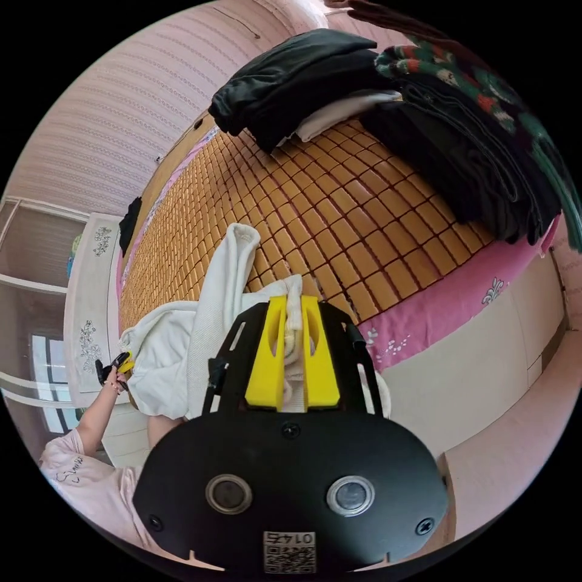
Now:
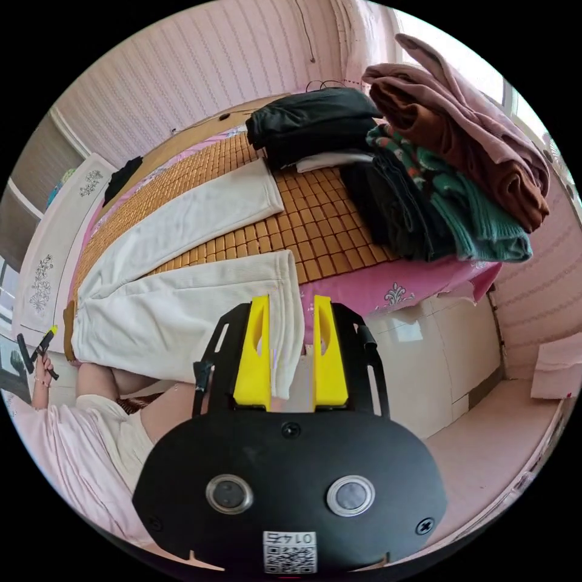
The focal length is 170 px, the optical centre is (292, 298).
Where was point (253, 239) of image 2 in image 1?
[279, 259]
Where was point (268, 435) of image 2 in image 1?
on the gripper
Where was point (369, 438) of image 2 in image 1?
on the gripper
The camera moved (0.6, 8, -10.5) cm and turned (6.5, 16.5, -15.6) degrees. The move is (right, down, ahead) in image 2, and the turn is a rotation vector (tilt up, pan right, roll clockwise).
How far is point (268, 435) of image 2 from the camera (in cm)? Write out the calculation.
In image 1: it moves with the camera, so can't triangulate
Estimated depth: about 4.2 cm
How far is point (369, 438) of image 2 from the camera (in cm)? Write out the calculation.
In image 1: it moves with the camera, so can't triangulate
Estimated depth: about 4.0 cm
